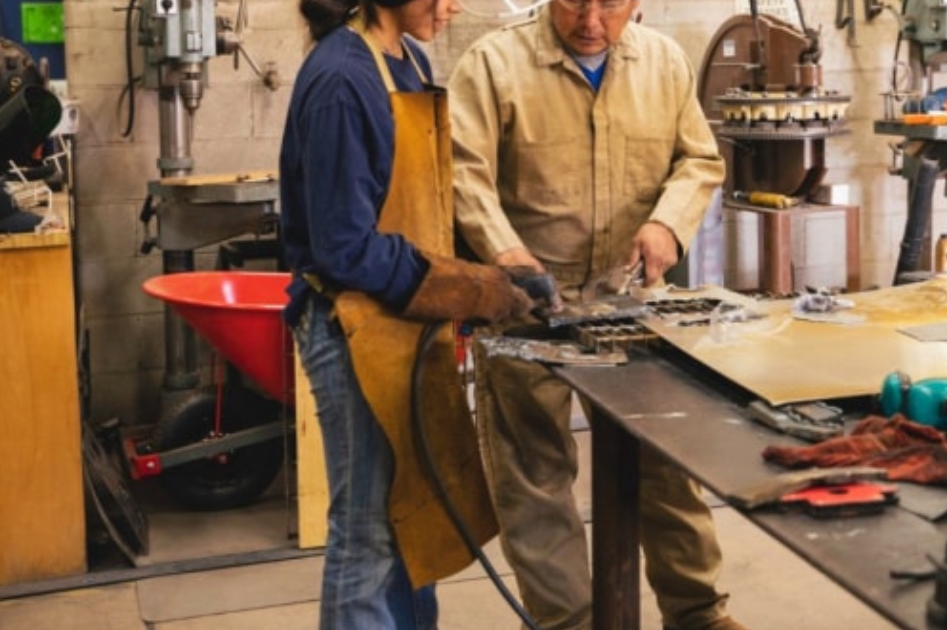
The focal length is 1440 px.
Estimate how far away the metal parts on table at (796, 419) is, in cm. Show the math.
Opposite edges: (750, 417), (844, 420)
Real size ≈ 12.2 cm
Size in the image = √((844 - 750)² + (420 - 417)²) = 94 px
Depth = focal length · real size / size in the image = 1440 · 12.2 / 94 = 186.9 cm
